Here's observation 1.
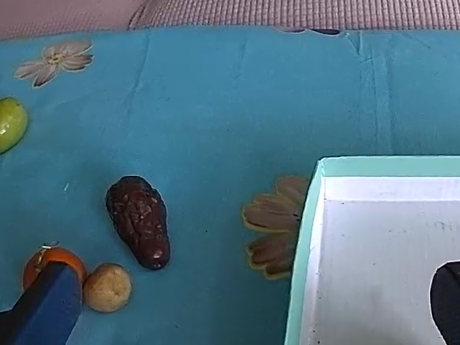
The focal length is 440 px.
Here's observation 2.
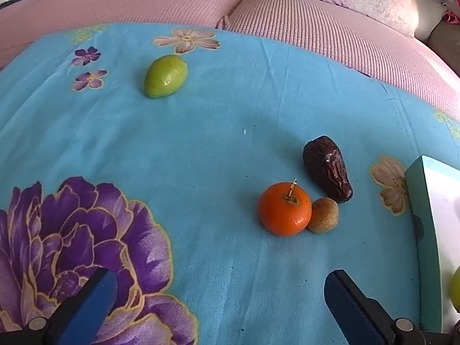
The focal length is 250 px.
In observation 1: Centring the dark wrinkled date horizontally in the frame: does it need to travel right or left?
right
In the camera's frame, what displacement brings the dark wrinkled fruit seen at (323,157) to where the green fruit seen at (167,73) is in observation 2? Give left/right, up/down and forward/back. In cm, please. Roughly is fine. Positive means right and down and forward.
(-13, -9, 4)
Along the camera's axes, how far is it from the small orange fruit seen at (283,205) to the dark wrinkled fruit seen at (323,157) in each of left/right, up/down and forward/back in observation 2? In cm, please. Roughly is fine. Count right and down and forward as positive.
(4, -4, 3)
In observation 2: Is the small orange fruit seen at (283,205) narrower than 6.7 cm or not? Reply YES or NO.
YES
